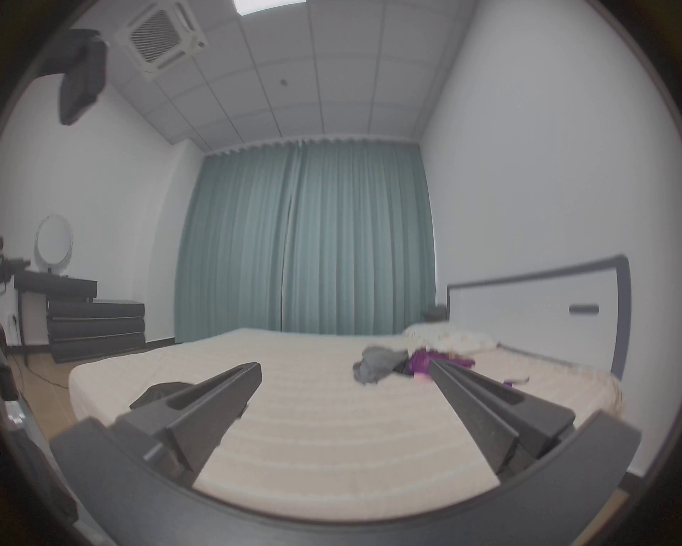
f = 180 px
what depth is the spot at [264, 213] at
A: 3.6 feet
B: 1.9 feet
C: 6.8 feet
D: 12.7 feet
C
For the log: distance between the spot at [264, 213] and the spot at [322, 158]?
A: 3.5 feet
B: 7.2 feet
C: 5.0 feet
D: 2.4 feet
A
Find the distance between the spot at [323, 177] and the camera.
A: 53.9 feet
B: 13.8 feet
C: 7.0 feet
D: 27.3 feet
C
